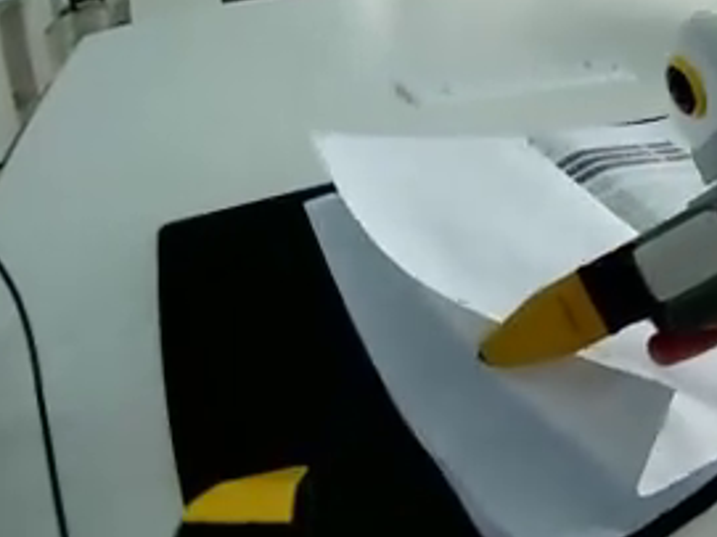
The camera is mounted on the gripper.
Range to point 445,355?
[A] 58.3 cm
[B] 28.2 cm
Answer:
B
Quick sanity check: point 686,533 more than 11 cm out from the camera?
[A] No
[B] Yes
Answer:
B
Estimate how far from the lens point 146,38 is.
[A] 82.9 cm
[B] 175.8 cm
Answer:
A
